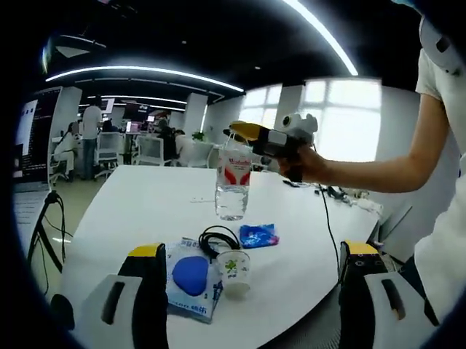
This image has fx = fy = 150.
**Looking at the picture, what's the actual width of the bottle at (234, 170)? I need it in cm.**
5.3

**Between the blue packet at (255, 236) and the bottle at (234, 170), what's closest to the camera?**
bottle

